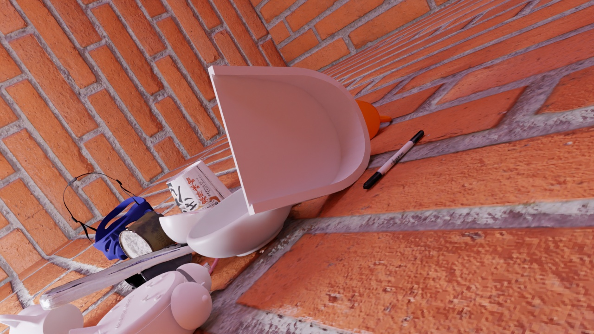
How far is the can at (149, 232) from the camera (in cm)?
87.8
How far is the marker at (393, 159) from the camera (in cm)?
61.2
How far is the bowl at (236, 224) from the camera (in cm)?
63.1
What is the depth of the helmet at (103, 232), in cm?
98.3
